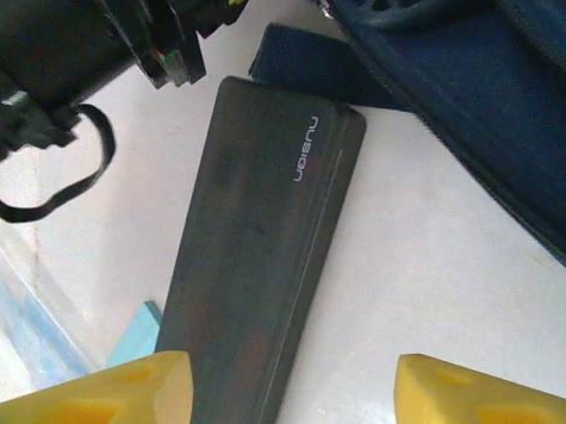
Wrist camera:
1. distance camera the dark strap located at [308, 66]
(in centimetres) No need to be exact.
The dark strap located at [308, 66] sits about 21 cm away.
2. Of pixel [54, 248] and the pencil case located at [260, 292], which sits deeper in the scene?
It's pixel [54, 248].
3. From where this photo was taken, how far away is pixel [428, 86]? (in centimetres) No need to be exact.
I'd say 13 cm.
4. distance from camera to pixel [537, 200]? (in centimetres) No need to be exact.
It's 12 cm away.
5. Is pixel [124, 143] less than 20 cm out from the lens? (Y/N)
N.
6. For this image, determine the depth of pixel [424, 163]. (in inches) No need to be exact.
7 in.
